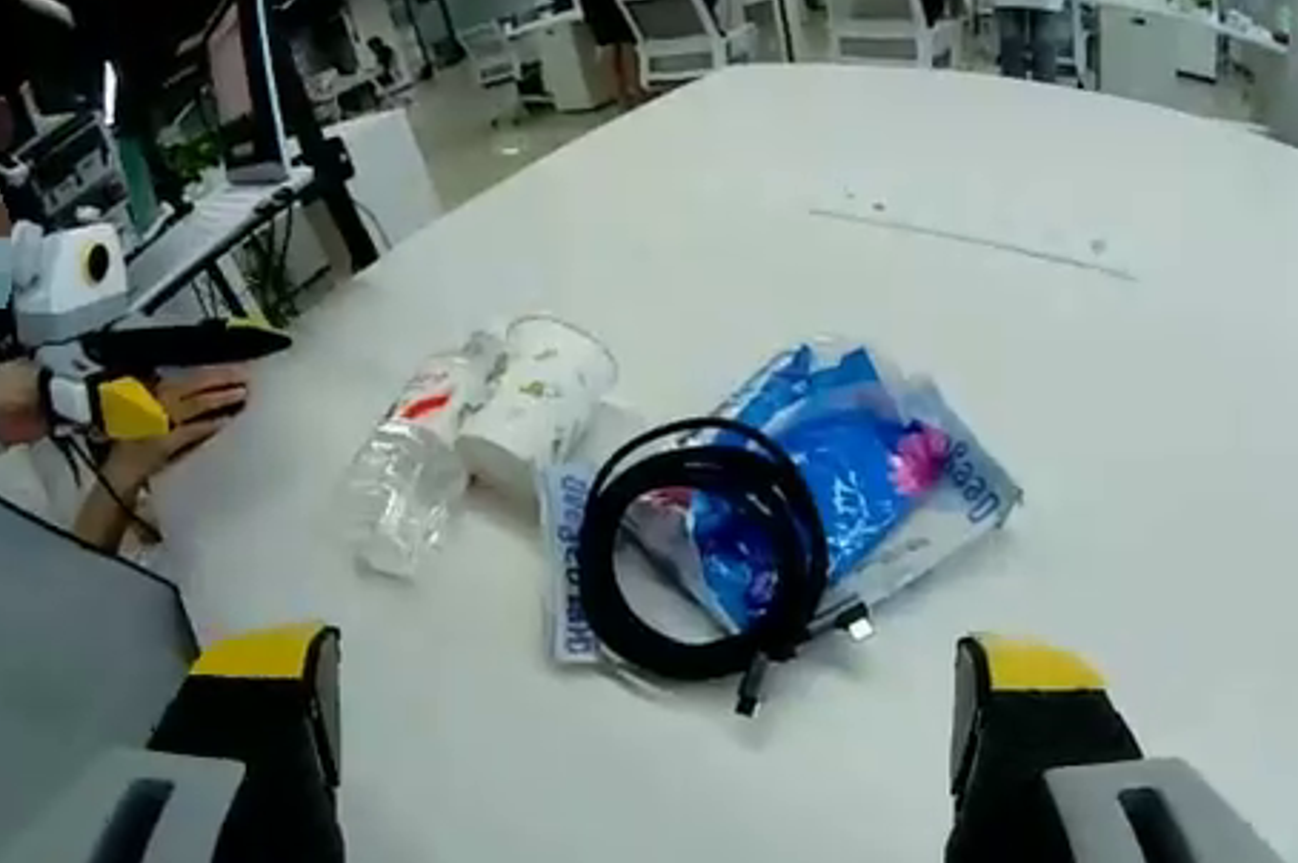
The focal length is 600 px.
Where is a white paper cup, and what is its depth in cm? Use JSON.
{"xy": [558, 378], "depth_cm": 31.5}
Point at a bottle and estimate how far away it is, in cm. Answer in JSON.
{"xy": [404, 481], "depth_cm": 29.0}
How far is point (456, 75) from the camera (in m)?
4.887
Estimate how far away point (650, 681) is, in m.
0.225
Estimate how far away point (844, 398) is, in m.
0.275
